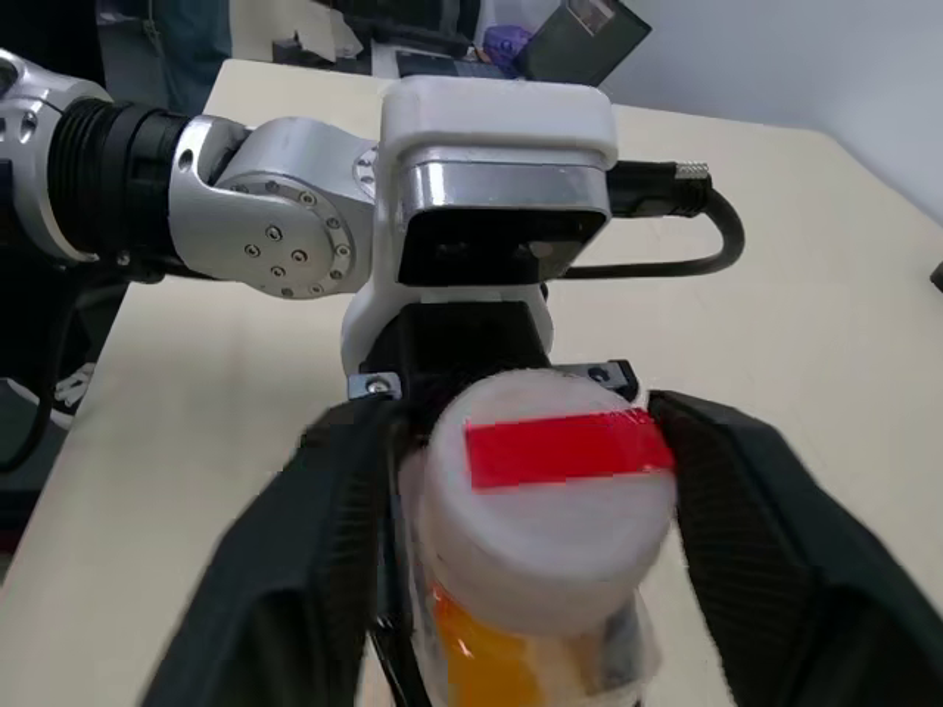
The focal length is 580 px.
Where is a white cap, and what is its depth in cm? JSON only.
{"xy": [541, 558], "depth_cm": 8.1}
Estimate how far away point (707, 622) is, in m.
0.08
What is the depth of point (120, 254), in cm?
22.1
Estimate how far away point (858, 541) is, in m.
0.07
